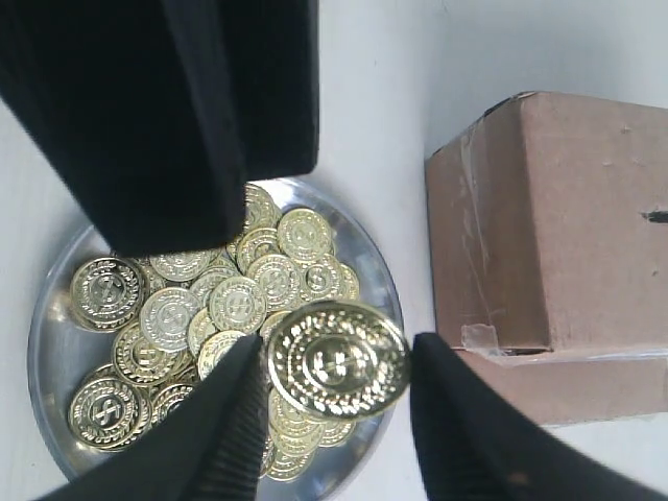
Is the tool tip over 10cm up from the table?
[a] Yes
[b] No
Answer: a
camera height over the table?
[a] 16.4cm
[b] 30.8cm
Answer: b
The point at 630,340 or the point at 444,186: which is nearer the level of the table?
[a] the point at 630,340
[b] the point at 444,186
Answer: b
